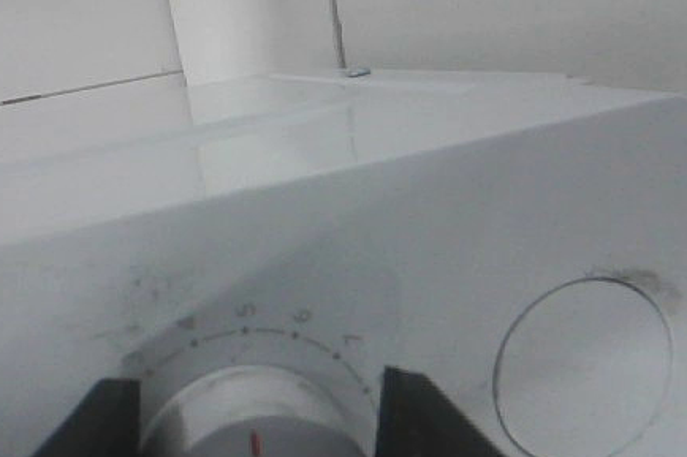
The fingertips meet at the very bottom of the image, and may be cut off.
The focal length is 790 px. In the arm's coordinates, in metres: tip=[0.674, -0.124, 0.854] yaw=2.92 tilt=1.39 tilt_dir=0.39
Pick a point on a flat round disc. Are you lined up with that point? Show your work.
Flat round disc: at (581, 370)
Where the gripper would land, going straight down: (257, 439)
Gap right in the picture ≈ -0.004 m
Gap up in the picture ≈ -0.011 m, ignoring height (the point only appears above the landing spot because of the viewpoint)
Picture right, in the arm's axes = (cos(yaw), sin(yaw)) = (cos(2.92), sin(2.92)) = (-0.976, 0.220)
Picture up, in the arm's axes = (-sin(yaw), cos(yaw)) = (-0.220, -0.976)
Move = gap right * picture right + gap up * picture up = -0.004 * (-0.976, 0.220) + (-0.011) * (-0.220, -0.976) = (0.006, 0.010) m
Goal = tip + move = (0.674, -0.124) + (0.006, 0.010) = (0.680, -0.114) m
Distance to move = sqrt(0.006^2 + 0.010^2) = 0.012 m
Lined up (within 0.02 m)? 0.012 < 0.02, so yes
